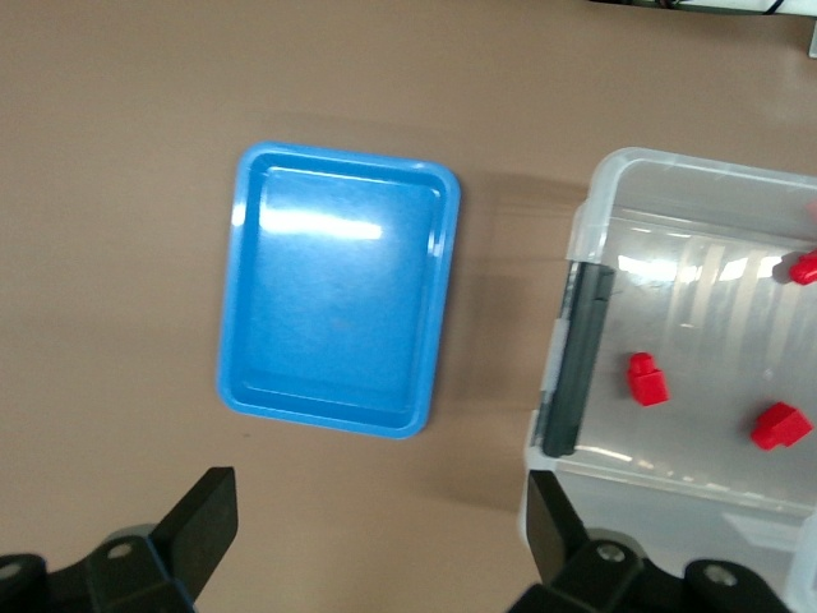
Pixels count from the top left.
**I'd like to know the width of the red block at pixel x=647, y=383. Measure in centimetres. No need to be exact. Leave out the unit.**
4

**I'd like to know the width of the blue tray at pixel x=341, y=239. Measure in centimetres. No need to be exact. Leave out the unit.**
26

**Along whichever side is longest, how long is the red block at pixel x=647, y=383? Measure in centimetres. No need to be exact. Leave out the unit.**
6

